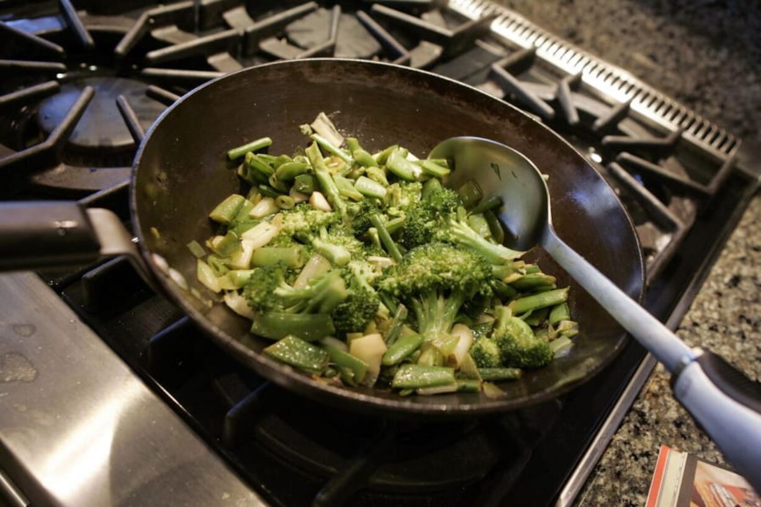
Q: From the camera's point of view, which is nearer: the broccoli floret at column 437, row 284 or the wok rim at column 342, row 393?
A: Looks like the wok rim.
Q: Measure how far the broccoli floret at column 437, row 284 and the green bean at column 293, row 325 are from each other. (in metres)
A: I'd say 0.094 m.
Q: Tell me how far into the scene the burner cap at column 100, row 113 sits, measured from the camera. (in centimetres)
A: The depth is 58.2 cm.
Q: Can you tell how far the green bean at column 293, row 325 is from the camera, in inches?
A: The green bean at column 293, row 325 sits about 17.4 in away.
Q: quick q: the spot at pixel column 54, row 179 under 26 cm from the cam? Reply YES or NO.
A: NO
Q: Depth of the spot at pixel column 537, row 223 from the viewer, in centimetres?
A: About 51.5 cm from the camera.
